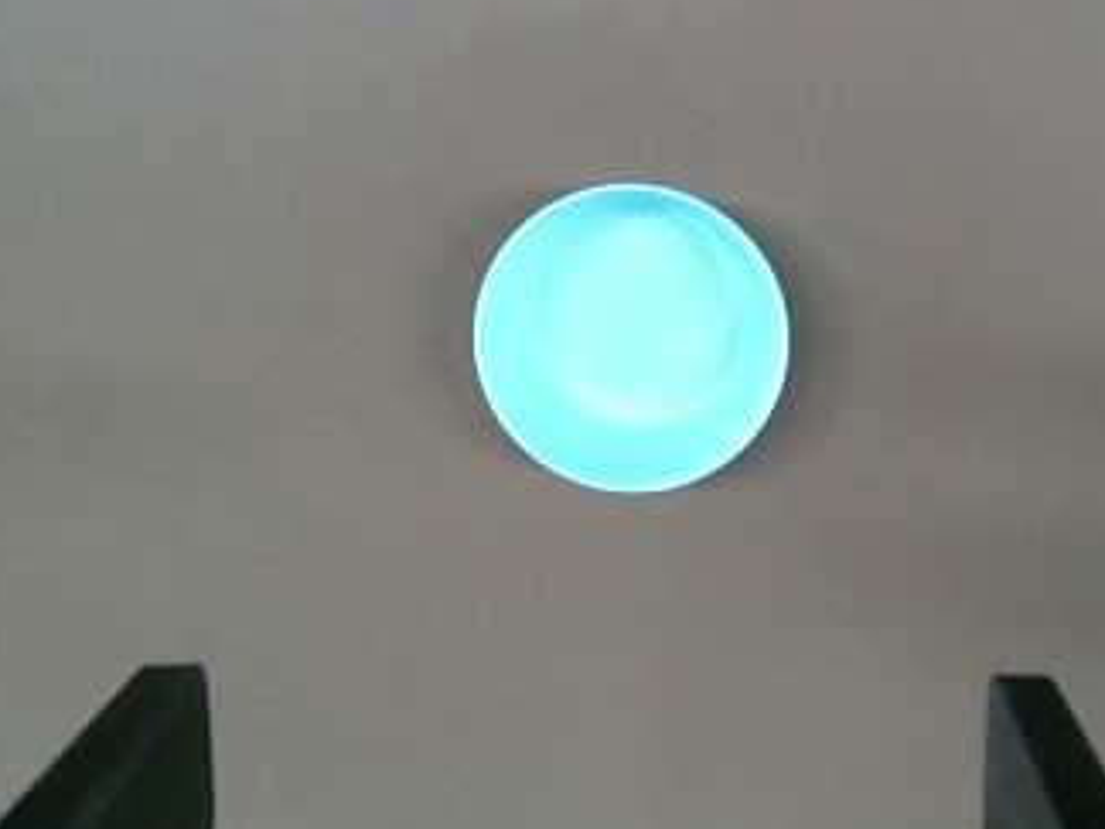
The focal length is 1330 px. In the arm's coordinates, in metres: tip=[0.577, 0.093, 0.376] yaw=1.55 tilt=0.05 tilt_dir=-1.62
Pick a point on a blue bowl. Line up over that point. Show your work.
Blue bowl: pixel (632, 312)
Going straight down, the gripper lands at: (709, 266)
Offset right in the picture ~ -0.032 m
Offset up in the picture ~ -0.020 m
Picture right, in the arm's axes = (cos(yaw), sin(yaw)) = (cos(1.55), sin(1.55)) = (0.021, 1.000)
Picture up, in the arm's axes = (-sin(yaw), cos(yaw)) = (-1.000, 0.021)
Move = offset right * picture right + offset up * picture up = -0.032 * (0.021, 1.000) + (-0.020) * (-1.000, 0.021) = (0.019, -0.032) m
Target = tip + move = (0.577, 0.093) + (0.019, -0.032) = (0.596, 0.061) m
Distance to move = sqrt(0.019**2 + (-0.032)**2) = 0.037 m
Lined up before the move (within 0.02 m)? 0.037 >= 0.02, so no
